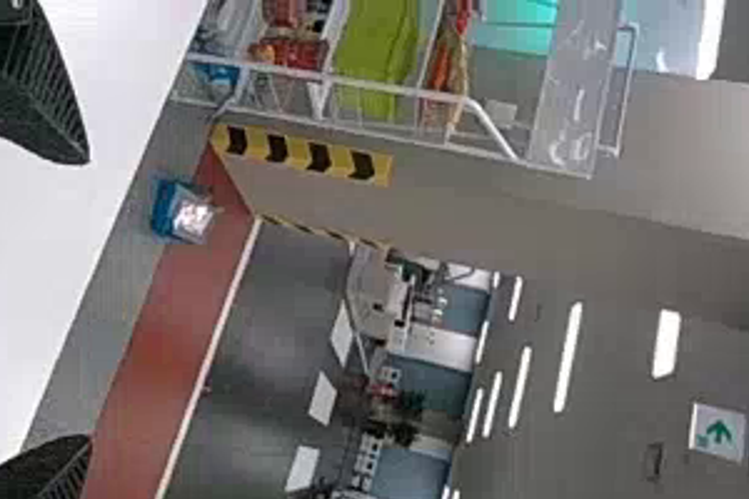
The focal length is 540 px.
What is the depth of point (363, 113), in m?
1.68
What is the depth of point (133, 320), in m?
2.13
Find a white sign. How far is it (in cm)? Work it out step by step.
Location: (717, 425)
Edges: (714, 455), (724, 411)
Size in pixels = √((724 - 714)² + (455 - 411)²) = 45 px
Real size ≈ 21.4 cm
Depth = focal length · real size / size in pixels = 540 · 21.4 / 45 = 256.8 cm
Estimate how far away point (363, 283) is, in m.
7.22
